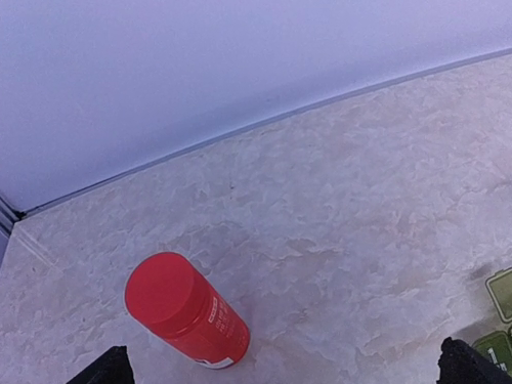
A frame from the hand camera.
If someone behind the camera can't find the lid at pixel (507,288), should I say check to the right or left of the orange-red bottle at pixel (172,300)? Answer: Right
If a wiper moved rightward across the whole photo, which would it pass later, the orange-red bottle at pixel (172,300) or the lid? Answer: The lid
